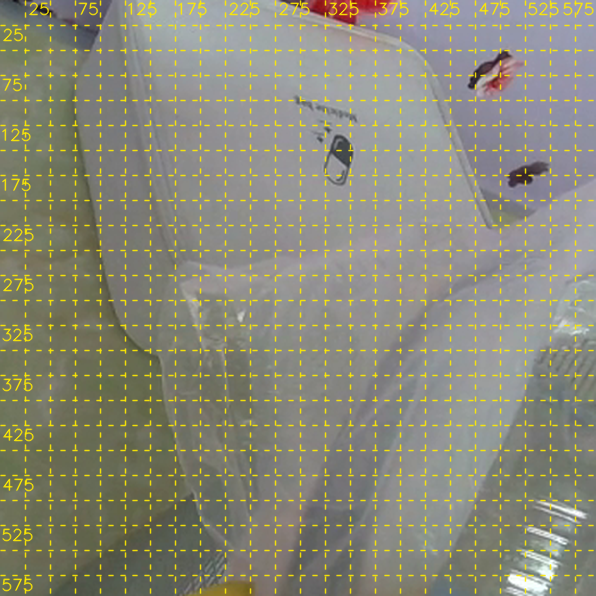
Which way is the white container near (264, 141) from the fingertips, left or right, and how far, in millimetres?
16 millimeters to the left
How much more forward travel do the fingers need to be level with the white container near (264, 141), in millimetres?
329 millimeters
